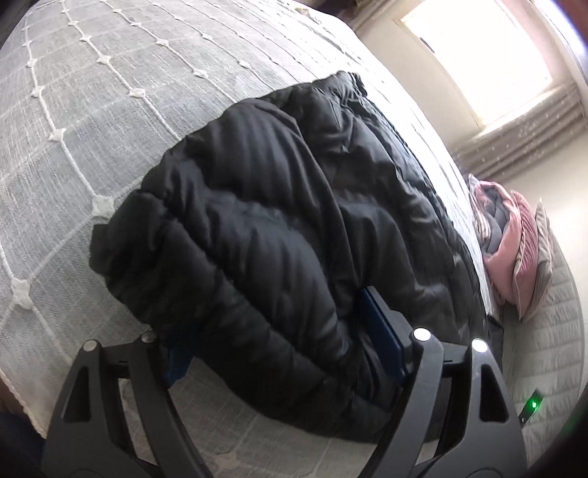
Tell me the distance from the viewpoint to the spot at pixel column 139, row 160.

Around 10.2 cm.

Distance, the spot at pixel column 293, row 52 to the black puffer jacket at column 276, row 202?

Around 31.6 cm.

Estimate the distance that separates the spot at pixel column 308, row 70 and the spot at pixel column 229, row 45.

Around 12.8 cm.

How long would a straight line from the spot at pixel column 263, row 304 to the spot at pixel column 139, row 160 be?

Around 10.1 cm.

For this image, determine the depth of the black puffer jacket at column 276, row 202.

Around 10.0 cm.

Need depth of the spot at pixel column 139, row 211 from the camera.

Around 6.5 cm.

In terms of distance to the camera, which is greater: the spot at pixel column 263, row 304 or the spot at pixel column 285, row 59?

The spot at pixel column 285, row 59.

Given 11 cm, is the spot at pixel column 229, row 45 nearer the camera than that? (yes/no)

No.

